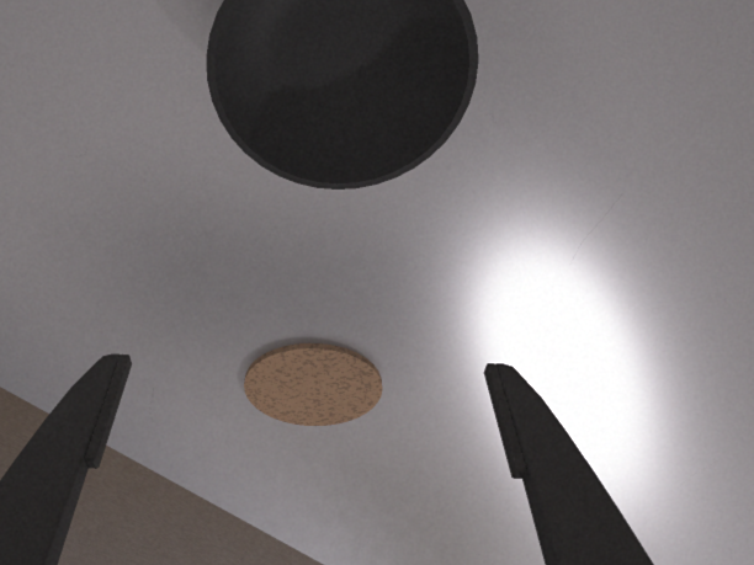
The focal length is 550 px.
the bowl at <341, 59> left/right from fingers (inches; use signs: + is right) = 0.4
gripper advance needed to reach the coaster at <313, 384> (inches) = 4.8
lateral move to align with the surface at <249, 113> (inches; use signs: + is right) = -1.0
